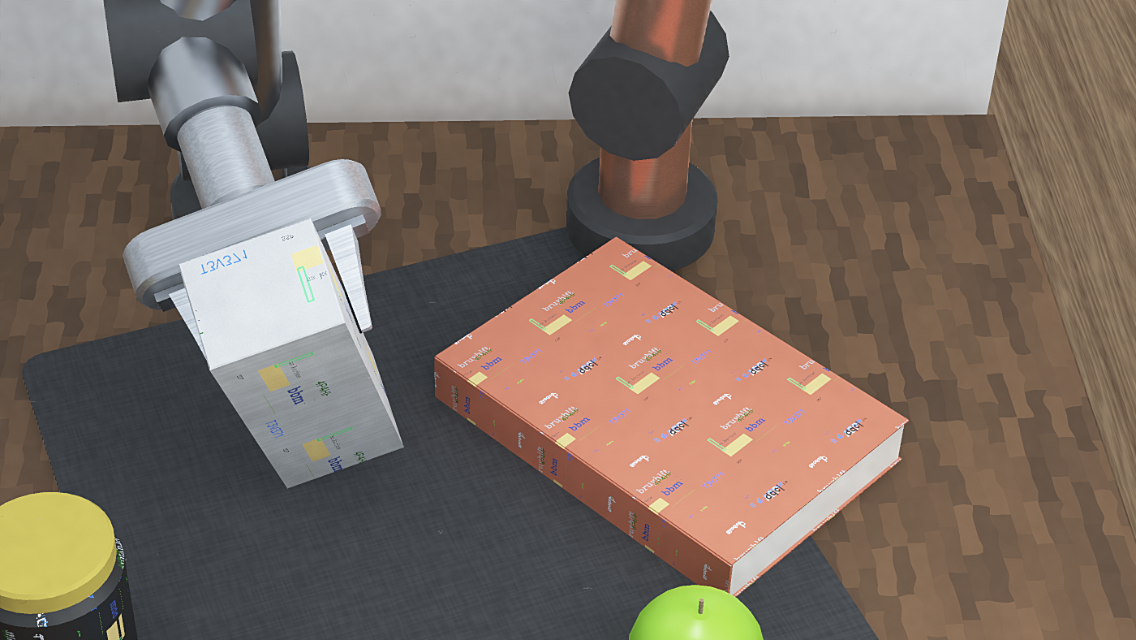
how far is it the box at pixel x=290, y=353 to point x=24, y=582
0.2 m

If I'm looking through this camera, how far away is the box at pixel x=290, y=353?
1.1 m

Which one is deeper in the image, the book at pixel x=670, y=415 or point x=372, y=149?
point x=372, y=149

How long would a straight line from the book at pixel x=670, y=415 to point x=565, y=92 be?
0.4 m

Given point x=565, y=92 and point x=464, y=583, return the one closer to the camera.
point x=464, y=583

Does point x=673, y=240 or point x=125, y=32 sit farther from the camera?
point x=673, y=240

